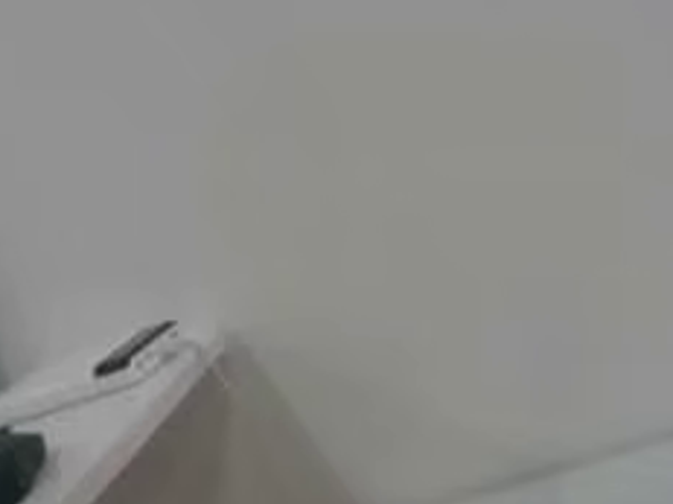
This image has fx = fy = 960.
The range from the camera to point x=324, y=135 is 0.72 metres.
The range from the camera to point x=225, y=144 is 0.74 metres.
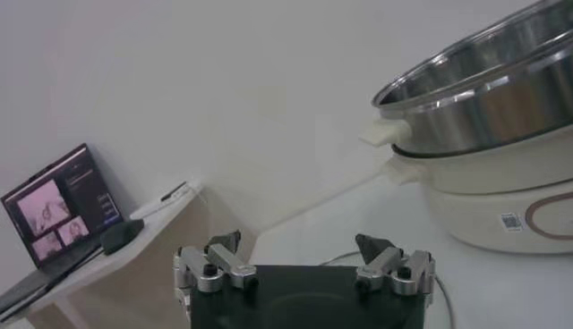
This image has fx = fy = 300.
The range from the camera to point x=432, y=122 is 0.31 metres.
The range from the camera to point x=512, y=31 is 0.43 metres.
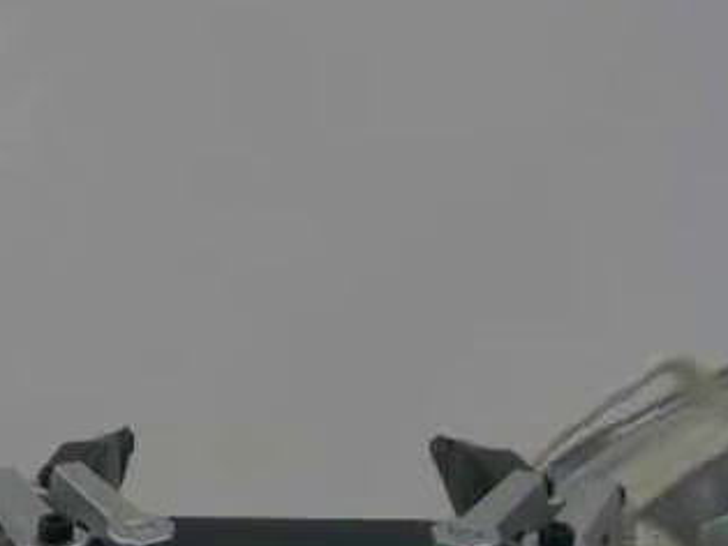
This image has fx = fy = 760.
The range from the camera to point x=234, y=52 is 0.57 metres.
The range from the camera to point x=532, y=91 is 0.59 metres.
